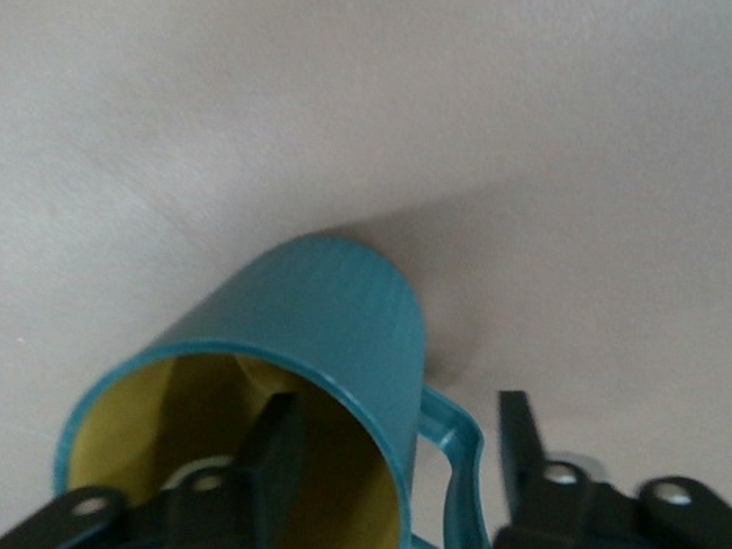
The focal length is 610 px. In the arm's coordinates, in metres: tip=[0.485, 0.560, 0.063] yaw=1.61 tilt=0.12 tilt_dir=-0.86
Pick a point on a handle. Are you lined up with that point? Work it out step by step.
Handle: at (459, 471)
Spot straight below the gripper: (421, 337)
Error right in the picture ≈ 0.015 m
Error up in the picture ≈ -0.031 m
Picture right, in the arm's axes = (cos(yaw), sin(yaw)) = (cos(1.61), sin(1.61)) = (-0.039, 0.999)
Picture up, in the arm's axes = (-sin(yaw), cos(yaw)) = (-0.999, -0.039)
Move = error right · picture right + error up · picture up = 0.015 · (-0.039, 0.999) + (-0.031) · (-0.999, -0.039) = (0.030, 0.016) m
Goal = tip + move = (0.485, 0.560) + (0.030, 0.016) = (0.515, 0.576) m
Distance to move = √(0.030² + 0.016²) = 0.034 m
Lined up (within 0.02 m)? 0.034 ≥ 0.02, so no
